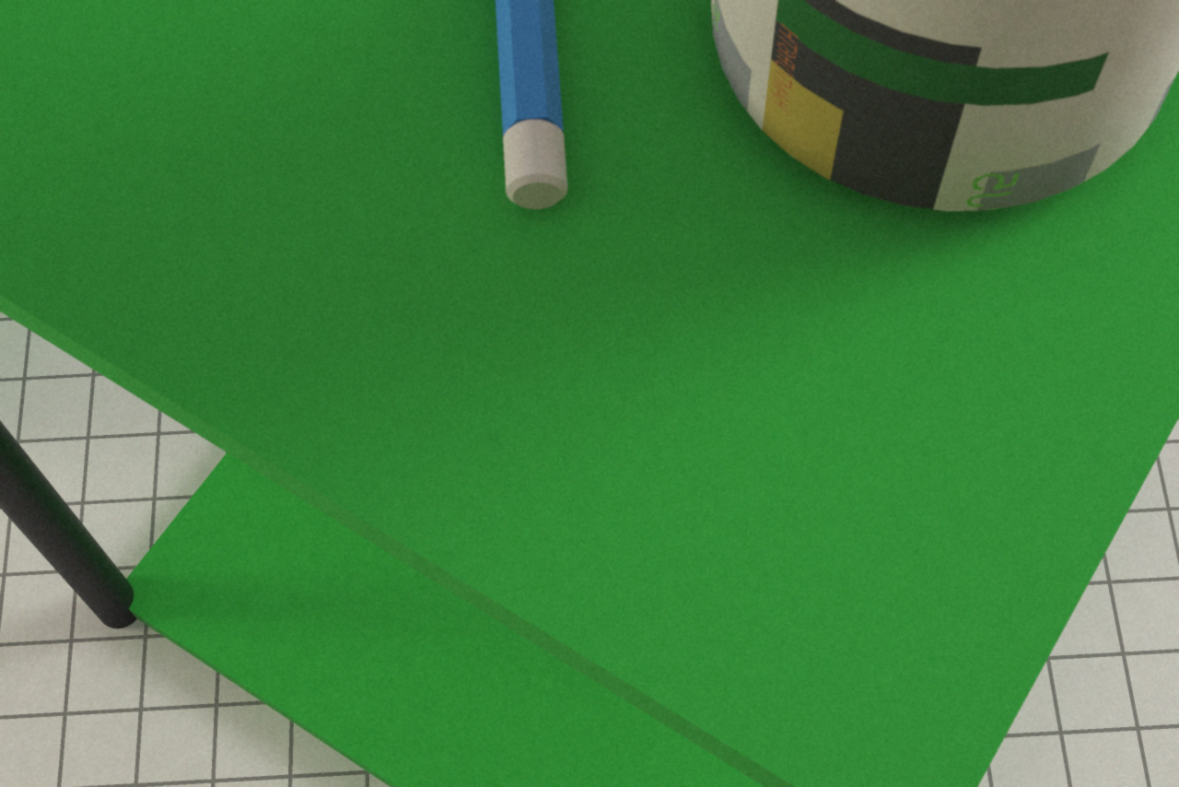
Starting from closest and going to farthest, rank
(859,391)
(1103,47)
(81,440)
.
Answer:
(1103,47), (859,391), (81,440)

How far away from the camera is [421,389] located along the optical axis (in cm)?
27.2

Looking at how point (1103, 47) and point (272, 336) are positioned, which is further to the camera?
point (272, 336)

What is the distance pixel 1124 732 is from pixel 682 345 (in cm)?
30.8

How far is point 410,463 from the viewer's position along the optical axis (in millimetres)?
266

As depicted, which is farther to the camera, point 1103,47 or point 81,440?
point 81,440

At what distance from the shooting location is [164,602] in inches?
21.03

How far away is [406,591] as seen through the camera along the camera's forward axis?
1.752 ft

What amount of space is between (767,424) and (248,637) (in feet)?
0.989

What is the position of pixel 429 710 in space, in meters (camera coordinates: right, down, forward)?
(-0.049, 0.096, 0.517)

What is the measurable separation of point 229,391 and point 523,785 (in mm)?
265

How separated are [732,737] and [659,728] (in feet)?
0.892

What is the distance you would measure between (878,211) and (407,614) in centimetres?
28.6

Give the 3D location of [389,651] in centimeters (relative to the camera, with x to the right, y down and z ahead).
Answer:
(-6.2, 8.0, 52.6)

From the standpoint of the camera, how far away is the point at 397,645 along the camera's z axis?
526 mm

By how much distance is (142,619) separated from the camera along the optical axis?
53.6 centimetres

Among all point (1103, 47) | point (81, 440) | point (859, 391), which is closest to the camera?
point (1103, 47)

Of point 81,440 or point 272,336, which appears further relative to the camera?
point 81,440

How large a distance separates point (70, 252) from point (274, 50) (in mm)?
51

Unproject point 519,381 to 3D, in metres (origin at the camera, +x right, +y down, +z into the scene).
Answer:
(-0.011, -0.002, 0.272)

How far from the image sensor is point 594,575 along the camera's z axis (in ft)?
0.846

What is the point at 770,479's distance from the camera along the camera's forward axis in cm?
26.4

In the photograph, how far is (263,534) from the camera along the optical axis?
0.543 m
